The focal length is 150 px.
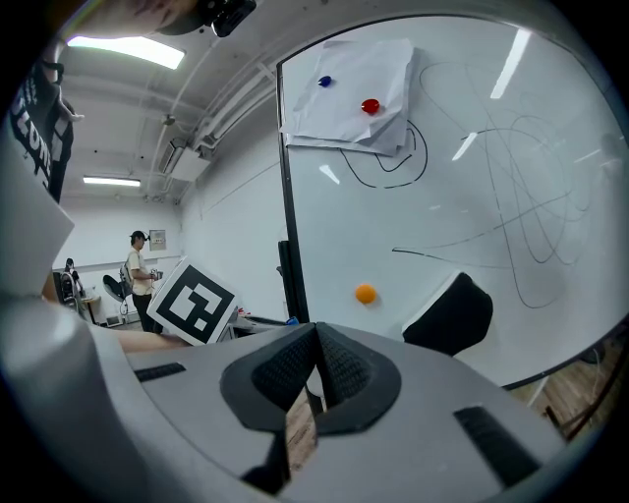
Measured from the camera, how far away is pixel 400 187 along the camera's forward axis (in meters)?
0.178

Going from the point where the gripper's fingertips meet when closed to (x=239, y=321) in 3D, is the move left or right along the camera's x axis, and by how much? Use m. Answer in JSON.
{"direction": "left", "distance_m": 0.074}

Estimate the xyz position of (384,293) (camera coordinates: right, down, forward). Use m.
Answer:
(0.099, 0.062, 0.197)

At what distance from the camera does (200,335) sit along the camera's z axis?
9.5 cm

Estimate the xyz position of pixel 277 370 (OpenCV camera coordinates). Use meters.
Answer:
(-0.019, 0.062, 0.062)

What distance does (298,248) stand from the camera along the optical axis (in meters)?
0.262

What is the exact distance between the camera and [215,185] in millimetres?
2289

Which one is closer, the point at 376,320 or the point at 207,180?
the point at 376,320

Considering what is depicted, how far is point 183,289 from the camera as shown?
0.099 m

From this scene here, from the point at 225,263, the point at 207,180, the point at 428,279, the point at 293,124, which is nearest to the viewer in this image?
the point at 428,279

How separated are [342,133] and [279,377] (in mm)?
302

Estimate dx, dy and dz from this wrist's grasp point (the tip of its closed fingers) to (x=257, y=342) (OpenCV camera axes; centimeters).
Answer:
(-2.6, -0.1, -3.4)

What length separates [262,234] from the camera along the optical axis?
1695mm

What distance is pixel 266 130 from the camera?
163.5cm

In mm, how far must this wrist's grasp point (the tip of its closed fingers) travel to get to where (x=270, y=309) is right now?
1804

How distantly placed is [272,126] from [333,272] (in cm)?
223.1

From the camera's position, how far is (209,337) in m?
0.100

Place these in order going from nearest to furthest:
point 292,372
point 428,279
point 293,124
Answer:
point 292,372
point 428,279
point 293,124

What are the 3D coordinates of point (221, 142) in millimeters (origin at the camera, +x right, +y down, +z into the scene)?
(-1809, -2061, 2198)

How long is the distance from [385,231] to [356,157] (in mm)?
122

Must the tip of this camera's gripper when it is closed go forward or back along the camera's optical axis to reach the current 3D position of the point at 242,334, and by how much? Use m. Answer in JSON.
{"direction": "forward", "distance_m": 0.025}

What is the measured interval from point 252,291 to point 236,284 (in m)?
0.395

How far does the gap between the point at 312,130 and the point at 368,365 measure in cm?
32.2

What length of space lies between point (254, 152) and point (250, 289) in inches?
74.34

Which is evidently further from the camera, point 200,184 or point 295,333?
point 200,184

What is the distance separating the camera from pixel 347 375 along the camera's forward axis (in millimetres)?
64

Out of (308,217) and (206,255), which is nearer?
(308,217)
